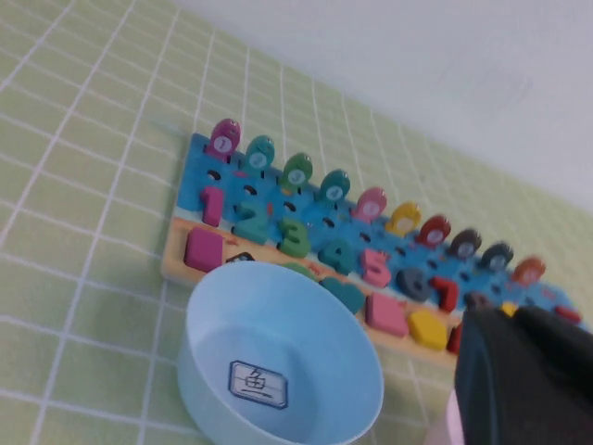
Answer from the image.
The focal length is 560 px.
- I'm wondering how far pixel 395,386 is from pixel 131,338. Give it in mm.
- 184 millimetres.
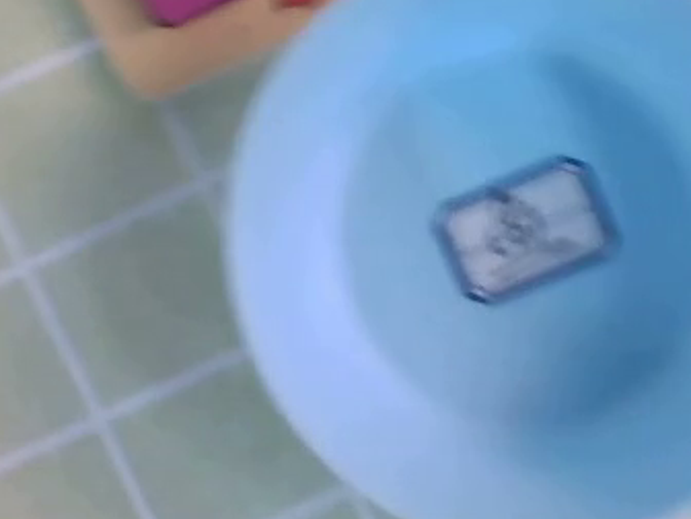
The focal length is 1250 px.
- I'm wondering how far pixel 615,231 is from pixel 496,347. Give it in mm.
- 38 millimetres.
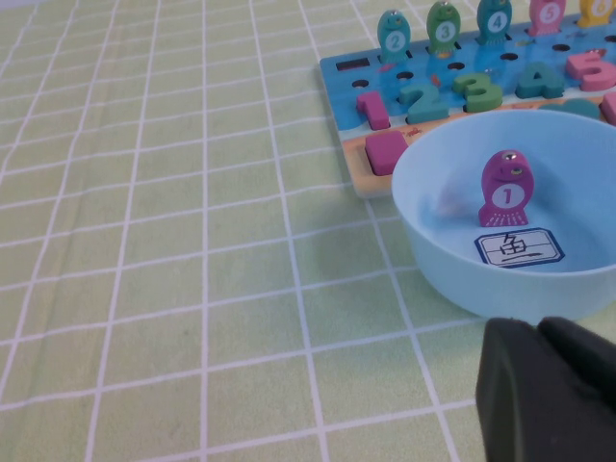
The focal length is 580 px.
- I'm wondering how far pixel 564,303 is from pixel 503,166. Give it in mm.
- 80 millimetres.
